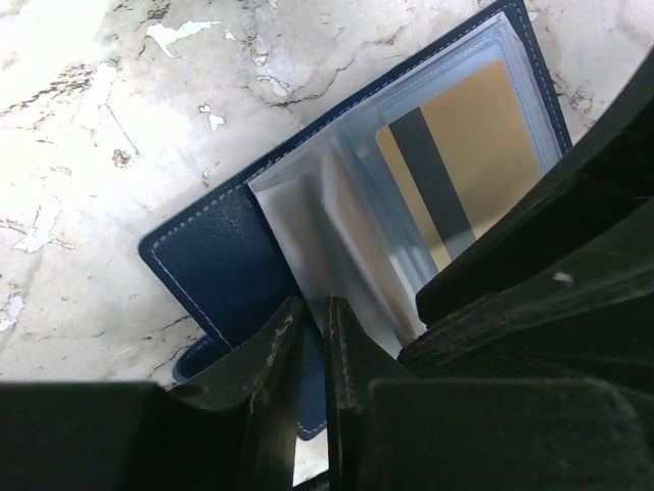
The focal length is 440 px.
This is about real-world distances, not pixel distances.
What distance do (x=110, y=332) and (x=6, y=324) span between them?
0.029m

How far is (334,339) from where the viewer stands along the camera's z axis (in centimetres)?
10.4

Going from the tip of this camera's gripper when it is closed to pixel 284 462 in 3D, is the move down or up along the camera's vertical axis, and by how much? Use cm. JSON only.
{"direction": "down", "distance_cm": 2.9}

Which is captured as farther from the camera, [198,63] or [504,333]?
[198,63]

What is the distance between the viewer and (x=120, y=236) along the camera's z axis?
0.463ft

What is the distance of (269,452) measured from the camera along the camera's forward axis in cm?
7.8

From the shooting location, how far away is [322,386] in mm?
173

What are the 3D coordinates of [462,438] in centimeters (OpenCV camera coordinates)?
(1.0, 1.4, 3.1)

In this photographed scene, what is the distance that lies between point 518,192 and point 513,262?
7.4cm

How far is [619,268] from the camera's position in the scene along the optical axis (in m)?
0.066

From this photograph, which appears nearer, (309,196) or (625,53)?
(309,196)

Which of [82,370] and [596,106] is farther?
[596,106]

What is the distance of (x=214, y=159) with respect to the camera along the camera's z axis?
5.68 inches

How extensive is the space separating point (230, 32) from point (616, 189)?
0.377 ft

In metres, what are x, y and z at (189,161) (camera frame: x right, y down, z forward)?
(-0.044, -0.027, 0.142)

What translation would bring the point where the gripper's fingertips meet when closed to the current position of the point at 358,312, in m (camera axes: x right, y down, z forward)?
(0.015, 0.004, 0.015)

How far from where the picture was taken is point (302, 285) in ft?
0.516

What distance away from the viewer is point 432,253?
169 millimetres

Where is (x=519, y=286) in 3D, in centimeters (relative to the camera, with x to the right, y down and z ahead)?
(3.8, 0.8, 8.5)

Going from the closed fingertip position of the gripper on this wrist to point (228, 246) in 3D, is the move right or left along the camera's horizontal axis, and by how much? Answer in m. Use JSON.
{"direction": "left", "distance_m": 0.030}

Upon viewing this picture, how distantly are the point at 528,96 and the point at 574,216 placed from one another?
9.0cm

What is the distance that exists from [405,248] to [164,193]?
86mm

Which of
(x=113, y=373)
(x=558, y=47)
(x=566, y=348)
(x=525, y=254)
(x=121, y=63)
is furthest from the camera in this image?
(x=558, y=47)

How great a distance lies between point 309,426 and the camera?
17.8 cm

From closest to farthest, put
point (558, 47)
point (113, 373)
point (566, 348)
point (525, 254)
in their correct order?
point (566, 348) < point (525, 254) < point (113, 373) < point (558, 47)

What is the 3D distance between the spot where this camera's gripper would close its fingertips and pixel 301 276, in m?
0.013

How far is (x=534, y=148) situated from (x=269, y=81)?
0.106 m
